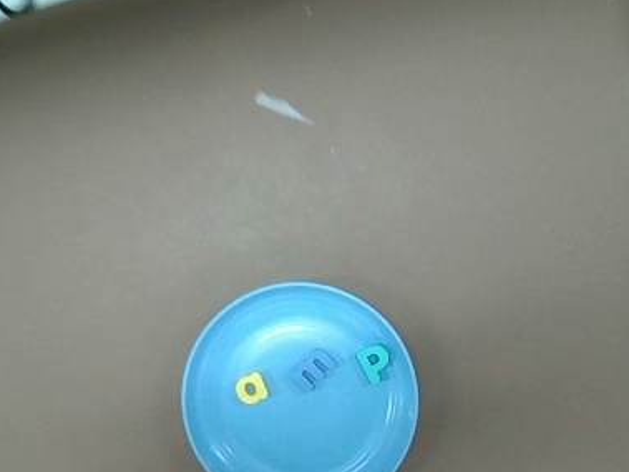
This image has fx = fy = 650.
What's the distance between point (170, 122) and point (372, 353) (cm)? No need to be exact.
27
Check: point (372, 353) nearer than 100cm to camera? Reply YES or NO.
YES
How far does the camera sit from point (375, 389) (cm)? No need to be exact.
55
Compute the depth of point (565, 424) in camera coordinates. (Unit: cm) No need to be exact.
56
